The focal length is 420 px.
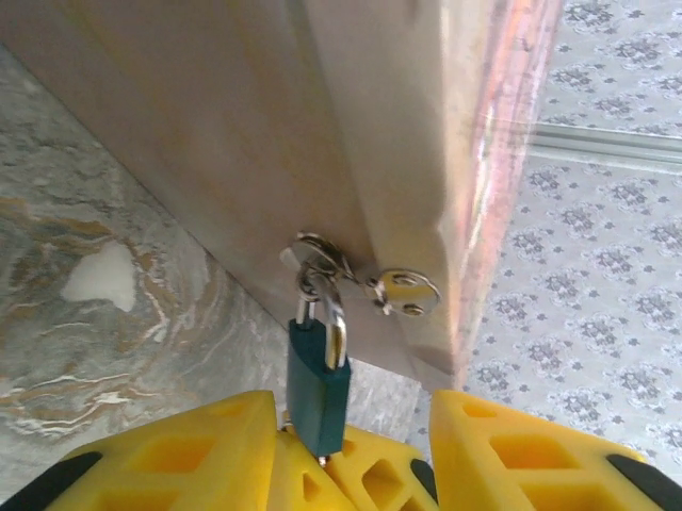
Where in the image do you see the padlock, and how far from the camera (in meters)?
[318, 389], 0.089 meters

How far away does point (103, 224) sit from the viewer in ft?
0.345

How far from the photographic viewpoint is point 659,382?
0.596 meters

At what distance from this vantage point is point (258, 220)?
0.104 m

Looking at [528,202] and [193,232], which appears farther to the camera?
[528,202]

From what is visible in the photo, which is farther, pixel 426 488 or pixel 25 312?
pixel 426 488

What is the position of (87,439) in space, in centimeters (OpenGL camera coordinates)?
(-7.2, -5.1, -11.6)

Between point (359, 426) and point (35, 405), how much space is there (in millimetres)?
306

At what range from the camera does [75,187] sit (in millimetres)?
96

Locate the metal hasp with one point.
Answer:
(405,291)

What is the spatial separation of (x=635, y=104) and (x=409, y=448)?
0.686 m

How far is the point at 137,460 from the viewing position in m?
0.064

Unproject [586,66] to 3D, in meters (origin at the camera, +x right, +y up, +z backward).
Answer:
(0.328, 0.259, -0.564)

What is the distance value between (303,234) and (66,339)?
65 millimetres

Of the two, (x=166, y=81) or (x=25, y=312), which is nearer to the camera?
(x=166, y=81)

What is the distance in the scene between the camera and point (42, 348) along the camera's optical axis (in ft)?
0.322

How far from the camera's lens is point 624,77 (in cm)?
56.0

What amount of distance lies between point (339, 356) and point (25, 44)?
8.4 cm

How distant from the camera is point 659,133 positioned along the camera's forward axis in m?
0.646
